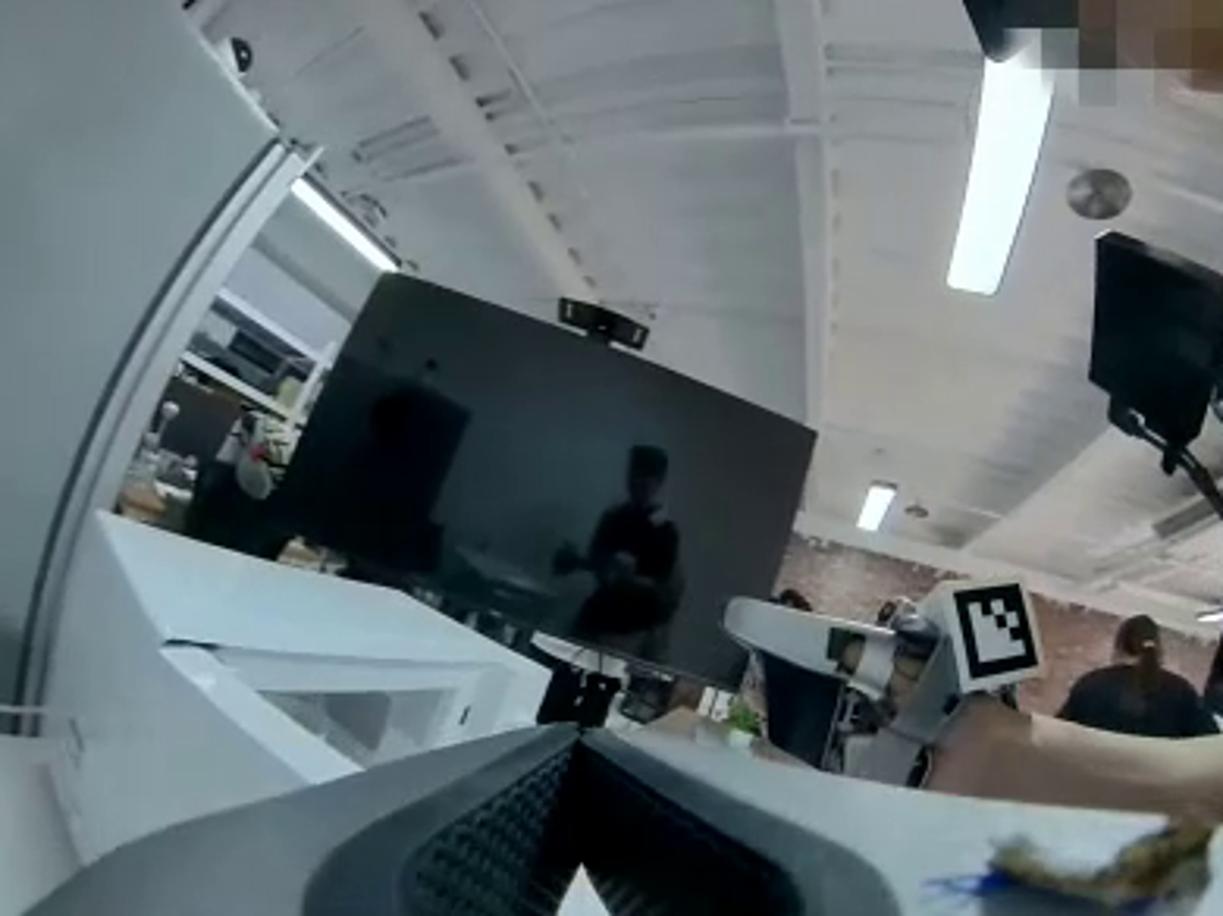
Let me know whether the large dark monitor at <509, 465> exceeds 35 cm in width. yes
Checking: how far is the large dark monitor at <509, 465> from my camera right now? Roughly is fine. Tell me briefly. Roughly 109 cm.
